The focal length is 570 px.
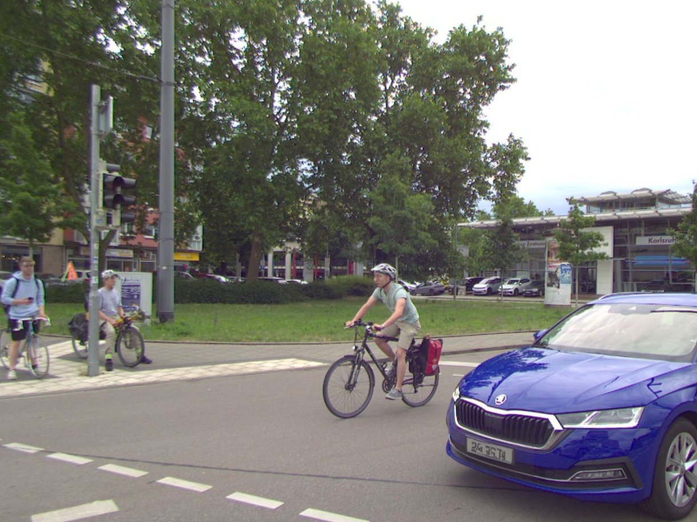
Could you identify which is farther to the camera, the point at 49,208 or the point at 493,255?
the point at 493,255

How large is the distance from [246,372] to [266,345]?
2675mm

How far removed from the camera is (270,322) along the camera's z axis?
18477mm

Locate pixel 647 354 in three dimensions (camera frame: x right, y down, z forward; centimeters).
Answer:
(225, 68, 411)

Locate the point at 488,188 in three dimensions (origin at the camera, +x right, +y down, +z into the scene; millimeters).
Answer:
(8216, -4064, 32920)

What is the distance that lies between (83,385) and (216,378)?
1.91 m

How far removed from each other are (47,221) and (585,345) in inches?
705

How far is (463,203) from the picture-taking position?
33.0 meters

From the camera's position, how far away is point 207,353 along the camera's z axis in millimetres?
11529

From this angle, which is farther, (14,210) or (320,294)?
(320,294)

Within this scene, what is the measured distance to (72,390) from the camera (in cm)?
835

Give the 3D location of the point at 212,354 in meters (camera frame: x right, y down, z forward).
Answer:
(-2.66, 1.79, 11.36)

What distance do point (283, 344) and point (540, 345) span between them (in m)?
8.49

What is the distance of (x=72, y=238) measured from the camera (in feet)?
148

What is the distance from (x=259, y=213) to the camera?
32244mm

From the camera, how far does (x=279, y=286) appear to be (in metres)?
32.3

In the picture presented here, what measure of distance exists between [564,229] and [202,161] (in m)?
17.8

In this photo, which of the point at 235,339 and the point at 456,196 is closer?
the point at 235,339

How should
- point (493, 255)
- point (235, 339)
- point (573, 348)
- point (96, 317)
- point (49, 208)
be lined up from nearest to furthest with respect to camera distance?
point (573, 348) → point (96, 317) → point (235, 339) → point (49, 208) → point (493, 255)

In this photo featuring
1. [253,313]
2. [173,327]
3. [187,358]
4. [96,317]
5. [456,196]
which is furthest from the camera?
[456,196]

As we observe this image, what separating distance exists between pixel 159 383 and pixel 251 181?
19.1 meters

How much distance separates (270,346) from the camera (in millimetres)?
12469

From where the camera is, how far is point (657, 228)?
53679 mm
